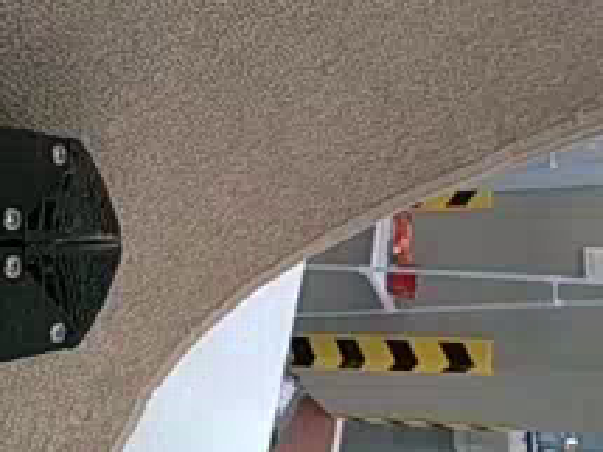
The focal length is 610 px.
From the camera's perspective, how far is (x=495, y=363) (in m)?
1.980

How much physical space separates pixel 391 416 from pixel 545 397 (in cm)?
74.0

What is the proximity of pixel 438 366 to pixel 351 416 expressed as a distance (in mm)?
951

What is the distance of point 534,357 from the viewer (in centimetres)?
192.3

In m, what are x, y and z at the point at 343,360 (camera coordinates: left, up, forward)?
(-0.153, -0.487, 2.189)

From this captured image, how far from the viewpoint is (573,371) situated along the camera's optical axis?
1902 mm

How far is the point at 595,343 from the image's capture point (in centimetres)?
186.4

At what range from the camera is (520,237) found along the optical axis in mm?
2156

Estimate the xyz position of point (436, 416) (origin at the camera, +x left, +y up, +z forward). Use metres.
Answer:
(-0.570, -0.808, 2.537)

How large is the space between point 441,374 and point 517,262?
47.6 cm

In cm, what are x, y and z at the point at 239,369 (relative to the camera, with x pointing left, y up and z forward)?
(4.0, -9.3, 39.6)

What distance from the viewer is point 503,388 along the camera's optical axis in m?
2.130

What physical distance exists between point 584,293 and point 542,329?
186mm

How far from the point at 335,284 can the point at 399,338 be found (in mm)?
327

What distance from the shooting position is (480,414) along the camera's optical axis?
241.8 centimetres

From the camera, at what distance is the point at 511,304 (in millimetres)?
1906

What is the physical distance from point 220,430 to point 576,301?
67.21 inches

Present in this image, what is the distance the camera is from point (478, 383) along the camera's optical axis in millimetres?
2118
